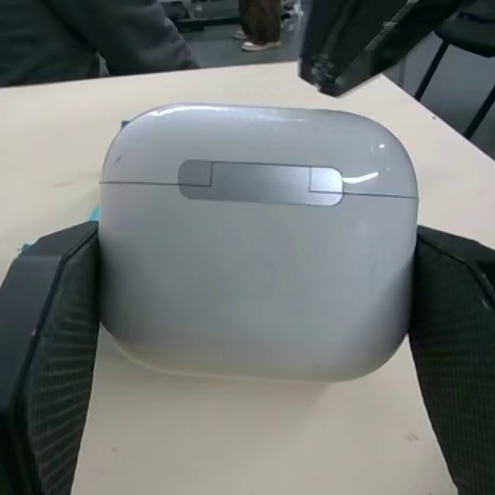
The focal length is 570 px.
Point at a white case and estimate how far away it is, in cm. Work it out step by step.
Location: (258, 240)
Edges: (99, 234), (413, 249)
Apparent size = √((413 − 99)² + (249 − 234)²) = 314 px
Real size ≈ 5.0 cm
Depth = focal length × real size ÷ apparent size = 570 × 5.0 ÷ 314 = 9.1 cm
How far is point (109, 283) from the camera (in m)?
0.093
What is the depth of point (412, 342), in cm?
9.6
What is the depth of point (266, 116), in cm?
9.2
